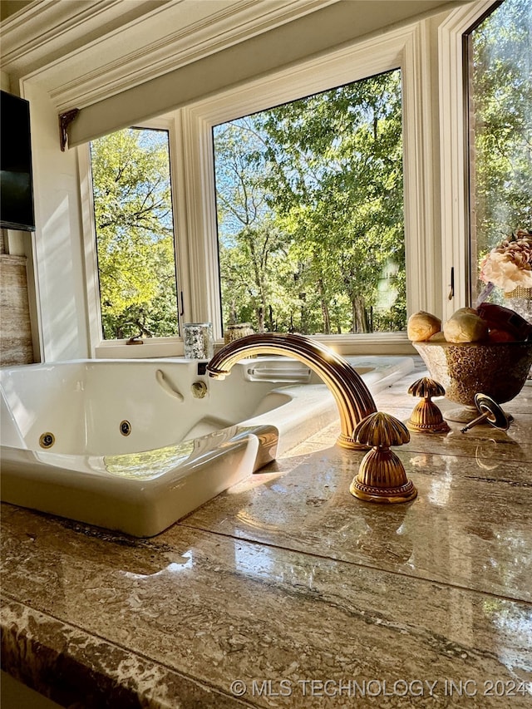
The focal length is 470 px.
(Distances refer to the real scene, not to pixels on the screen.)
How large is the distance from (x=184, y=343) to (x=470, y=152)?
4.43ft

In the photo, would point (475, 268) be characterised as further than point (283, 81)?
No

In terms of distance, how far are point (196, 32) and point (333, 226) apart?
36.0 inches

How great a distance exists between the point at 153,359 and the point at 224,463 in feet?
5.50

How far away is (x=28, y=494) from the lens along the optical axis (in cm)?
48

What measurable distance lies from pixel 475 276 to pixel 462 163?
0.41 metres

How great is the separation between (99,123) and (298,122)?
37.6 inches

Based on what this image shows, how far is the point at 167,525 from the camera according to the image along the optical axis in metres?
0.43

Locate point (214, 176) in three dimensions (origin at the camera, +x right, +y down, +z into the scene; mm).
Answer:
(-254, -883, 2338)

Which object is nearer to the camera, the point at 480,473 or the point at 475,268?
the point at 480,473

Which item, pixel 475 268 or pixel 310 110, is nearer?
pixel 475 268

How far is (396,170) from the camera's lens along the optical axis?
6.08ft

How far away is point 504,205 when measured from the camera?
147 cm

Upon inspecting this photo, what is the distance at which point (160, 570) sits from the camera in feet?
1.18

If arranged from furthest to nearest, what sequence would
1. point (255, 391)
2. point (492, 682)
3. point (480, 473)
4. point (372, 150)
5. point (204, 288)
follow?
point (204, 288) → point (372, 150) → point (255, 391) → point (480, 473) → point (492, 682)

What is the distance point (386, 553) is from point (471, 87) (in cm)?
174

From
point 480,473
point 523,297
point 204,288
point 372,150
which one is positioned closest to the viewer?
point 480,473

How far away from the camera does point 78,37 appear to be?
1931 mm

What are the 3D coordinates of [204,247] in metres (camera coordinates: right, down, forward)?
(-0.31, -0.53, 2.34)

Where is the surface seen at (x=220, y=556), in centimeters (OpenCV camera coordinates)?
(-4, 16, 38)

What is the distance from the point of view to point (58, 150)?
7.64 ft

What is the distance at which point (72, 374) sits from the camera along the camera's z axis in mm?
2020

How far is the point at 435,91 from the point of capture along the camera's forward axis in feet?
5.62
